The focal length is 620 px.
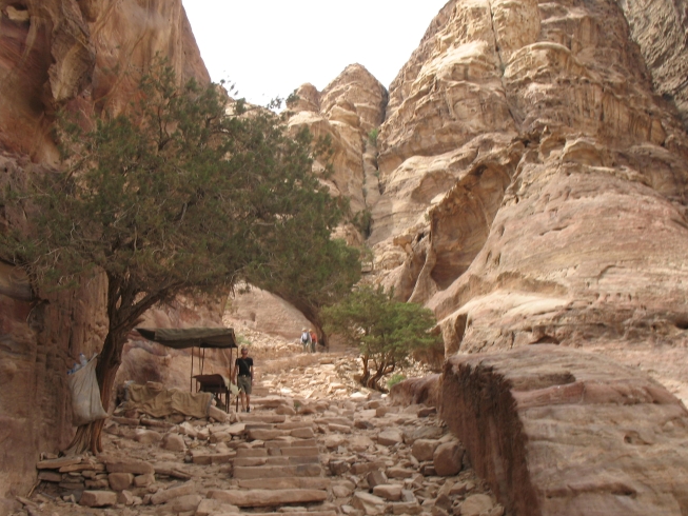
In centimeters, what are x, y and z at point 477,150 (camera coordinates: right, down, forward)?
(913, -739, 4286)

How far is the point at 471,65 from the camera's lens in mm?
45695

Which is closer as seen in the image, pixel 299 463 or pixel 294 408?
pixel 299 463

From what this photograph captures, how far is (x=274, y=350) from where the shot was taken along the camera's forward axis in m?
27.1

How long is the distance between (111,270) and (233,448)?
11.8 feet

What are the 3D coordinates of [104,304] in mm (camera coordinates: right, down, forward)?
(-4769, 934, 12232)

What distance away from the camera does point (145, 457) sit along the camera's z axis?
9.74m

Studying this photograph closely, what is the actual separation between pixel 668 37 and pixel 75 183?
48527 mm

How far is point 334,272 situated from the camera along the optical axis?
14.9 metres

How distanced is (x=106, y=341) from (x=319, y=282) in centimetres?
407

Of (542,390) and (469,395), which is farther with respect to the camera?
(469,395)

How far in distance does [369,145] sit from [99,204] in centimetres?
4810

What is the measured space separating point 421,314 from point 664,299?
9.84 m

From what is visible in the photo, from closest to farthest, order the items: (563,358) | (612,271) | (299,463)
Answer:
1. (563,358)
2. (299,463)
3. (612,271)

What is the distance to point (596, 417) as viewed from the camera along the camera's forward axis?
586 centimetres

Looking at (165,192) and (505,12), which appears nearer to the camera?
(165,192)

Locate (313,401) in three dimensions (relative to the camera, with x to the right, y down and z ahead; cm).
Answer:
(-72, 339, 1460)

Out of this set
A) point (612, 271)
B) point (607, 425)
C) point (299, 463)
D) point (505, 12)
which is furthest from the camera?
point (505, 12)

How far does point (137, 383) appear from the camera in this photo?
13.8m

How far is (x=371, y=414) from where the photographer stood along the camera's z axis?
12.6m

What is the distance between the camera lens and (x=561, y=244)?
43.4ft

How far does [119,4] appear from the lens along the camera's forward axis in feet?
48.4

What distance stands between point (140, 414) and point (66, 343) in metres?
3.02
